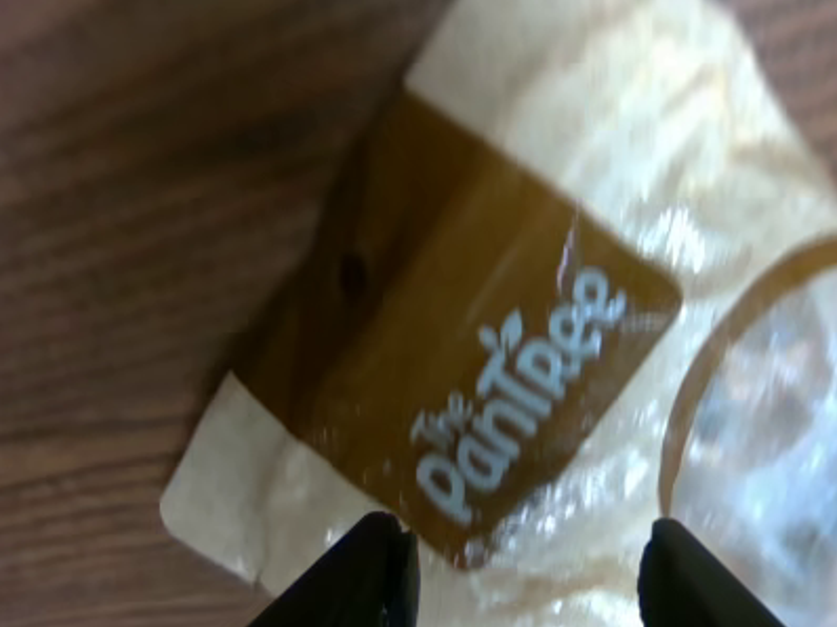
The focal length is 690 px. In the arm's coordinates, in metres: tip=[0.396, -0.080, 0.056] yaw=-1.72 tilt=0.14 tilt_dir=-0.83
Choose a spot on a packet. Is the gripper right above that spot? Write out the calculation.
Packet: at (467, 274)
Where the gripper would land: (490, 365)
Offset right in the picture ≈ -0.005 m
Offset up in the picture ≈ 0.028 m
Picture right, in the arm's axes = (cos(yaw), sin(yaw)) = (cos(-1.72), sin(-1.72)) = (-0.149, -0.989)
Picture up, in the arm's axes = (-sin(yaw), cos(yaw)) = (0.989, -0.149)
Move = offset right × picture right + offset up × picture up = -0.005 × (-0.149, -0.989) + 0.028 × (0.989, -0.149) = (0.028, 0.001) m
New position = tip + move = (0.396, -0.080) + (0.028, 0.001) = (0.424, -0.079) m
Length of the move = √(0.028² + 0.001²) = 0.028 m
Lined up (within 0.02 m)? 0.028 ≥ 0.02, so no
